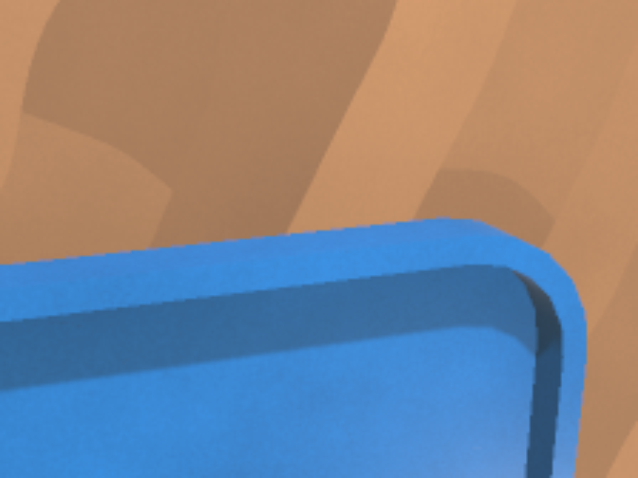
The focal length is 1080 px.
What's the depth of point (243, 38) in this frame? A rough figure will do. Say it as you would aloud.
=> one hundred fifty-one millimetres
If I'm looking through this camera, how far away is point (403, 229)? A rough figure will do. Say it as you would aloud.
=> one hundred sixty-five millimetres
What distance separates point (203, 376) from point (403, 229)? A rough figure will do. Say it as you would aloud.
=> thirty-seven millimetres
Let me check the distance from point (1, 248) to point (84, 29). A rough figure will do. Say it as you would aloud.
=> thirty-one millimetres
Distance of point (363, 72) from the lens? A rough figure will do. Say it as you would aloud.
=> one hundred fifty-nine millimetres
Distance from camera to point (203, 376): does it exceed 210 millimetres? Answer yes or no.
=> no
